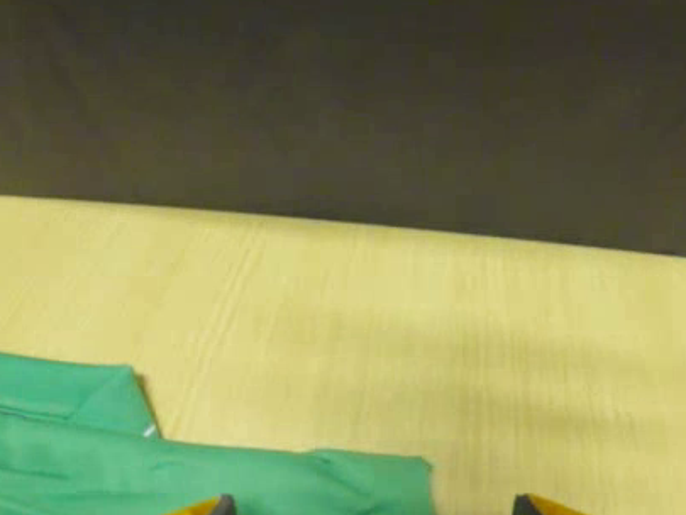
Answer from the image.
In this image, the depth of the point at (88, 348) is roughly 239 mm.
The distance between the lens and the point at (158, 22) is 202 mm.
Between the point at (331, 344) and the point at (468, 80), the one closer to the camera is the point at (468, 80).
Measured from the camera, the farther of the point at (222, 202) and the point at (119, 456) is the point at (222, 202).
